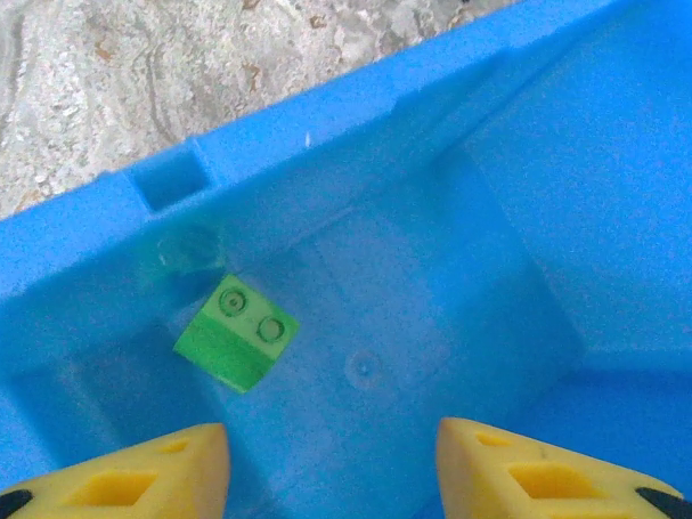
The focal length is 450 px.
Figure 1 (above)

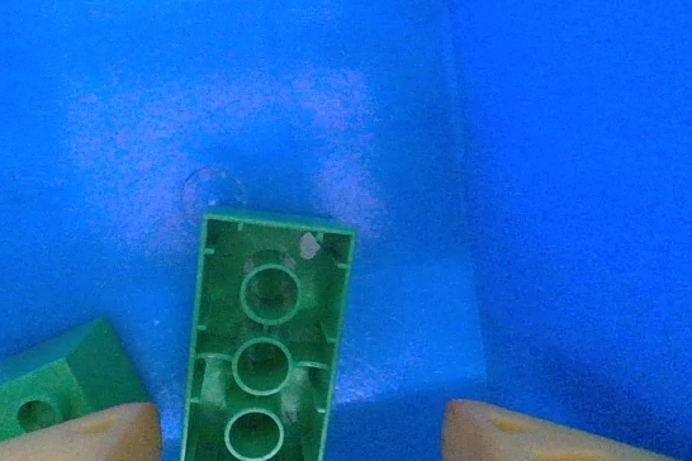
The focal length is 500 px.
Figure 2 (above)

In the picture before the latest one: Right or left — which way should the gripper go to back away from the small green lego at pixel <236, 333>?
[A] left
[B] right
B
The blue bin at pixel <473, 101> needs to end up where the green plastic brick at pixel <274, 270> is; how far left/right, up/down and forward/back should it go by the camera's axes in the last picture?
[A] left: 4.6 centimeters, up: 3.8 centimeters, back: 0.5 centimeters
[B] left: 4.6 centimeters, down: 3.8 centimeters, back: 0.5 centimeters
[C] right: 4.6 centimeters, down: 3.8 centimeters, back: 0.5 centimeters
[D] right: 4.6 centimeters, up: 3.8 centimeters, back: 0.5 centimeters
B
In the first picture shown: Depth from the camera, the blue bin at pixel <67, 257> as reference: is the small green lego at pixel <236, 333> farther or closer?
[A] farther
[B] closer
A
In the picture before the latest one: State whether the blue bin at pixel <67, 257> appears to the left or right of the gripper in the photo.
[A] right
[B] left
B
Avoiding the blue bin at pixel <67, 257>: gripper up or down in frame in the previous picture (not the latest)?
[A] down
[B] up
A
